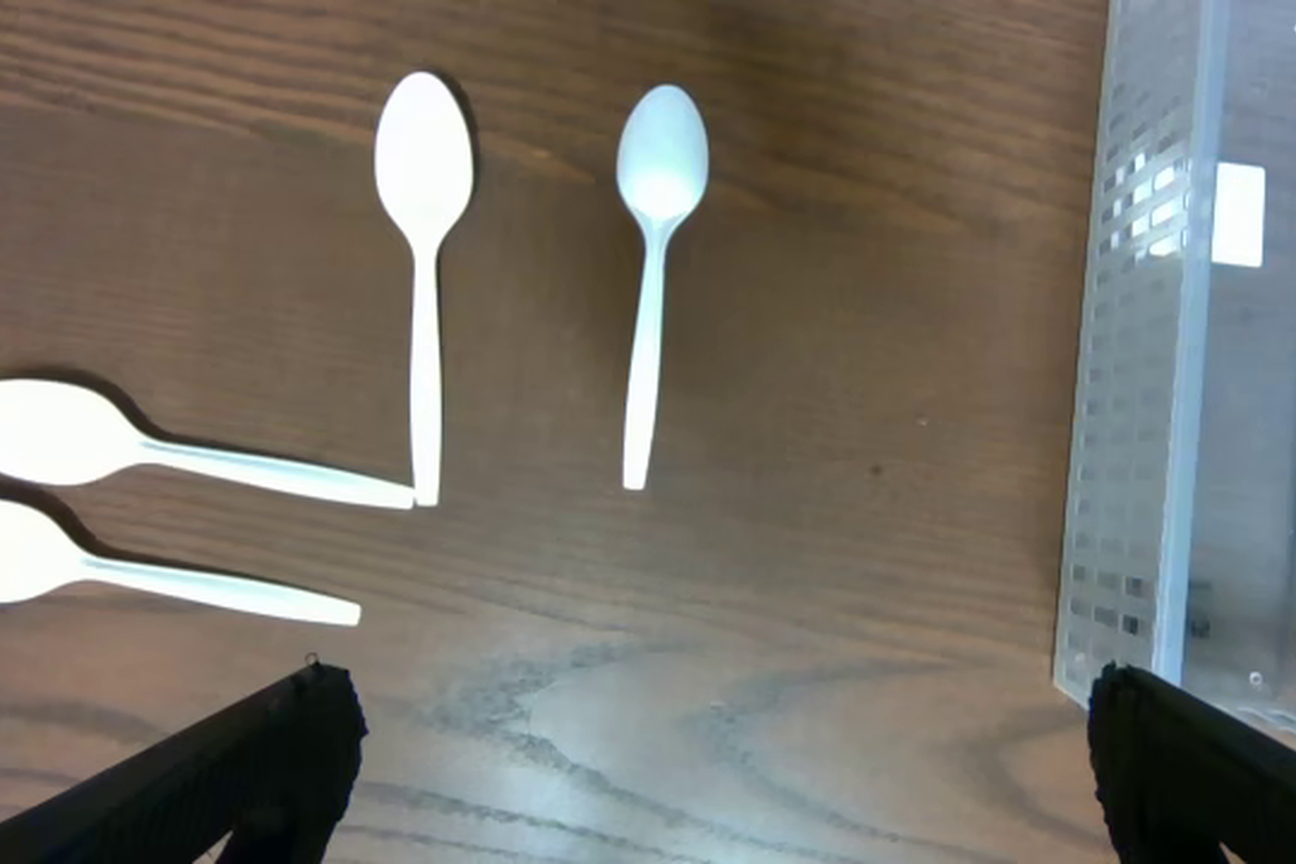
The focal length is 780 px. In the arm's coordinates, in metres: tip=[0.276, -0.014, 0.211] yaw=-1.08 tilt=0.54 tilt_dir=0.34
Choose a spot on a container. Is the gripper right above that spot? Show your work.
Container: at (1287, 358)
Going straight down, the gripper lands at: (663, 557)
Offset right in the picture ≈ 0.273 m
Offset up in the picture ≈ 0.088 m
Picture right, in the arm's axes = (cos(yaw), sin(yaw)) = (cos(-1.08), sin(-1.08)) = (0.471, -0.882)
Picture up, in the arm's axes = (-sin(yaw), cos(yaw)) = (0.882, 0.471)
Move = offset right × picture right + offset up × picture up = 0.273 × (0.471, -0.882) + 0.088 × (0.882, 0.471) = (0.206, -0.199) m
New position = tip + move = (0.276, -0.014) + (0.206, -0.199) = (0.482, -0.213) m
Distance to move = √(0.206² + (-0.199)²) = 0.286 m
Lined up (within 0.02 m)? 0.286 ≥ 0.02, so no
